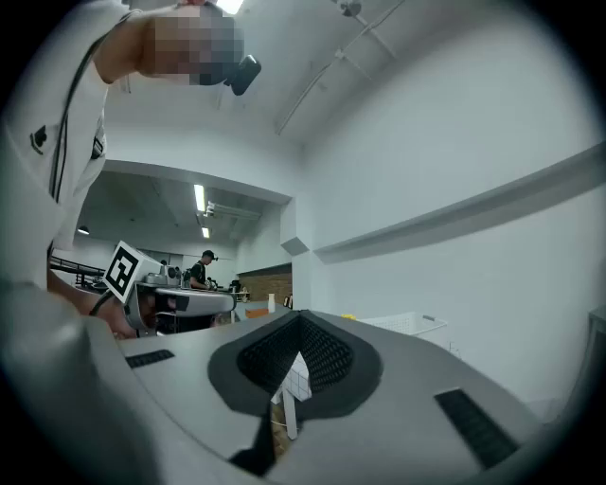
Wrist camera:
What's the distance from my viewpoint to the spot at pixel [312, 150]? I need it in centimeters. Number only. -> 176.1
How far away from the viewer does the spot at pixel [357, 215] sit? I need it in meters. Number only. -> 1.072
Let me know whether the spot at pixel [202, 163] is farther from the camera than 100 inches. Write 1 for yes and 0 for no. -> 0
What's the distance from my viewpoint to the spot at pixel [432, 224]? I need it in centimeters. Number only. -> 70.4
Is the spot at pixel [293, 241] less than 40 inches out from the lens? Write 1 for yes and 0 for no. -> 0
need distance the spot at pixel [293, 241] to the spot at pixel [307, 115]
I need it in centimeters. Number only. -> 168.5
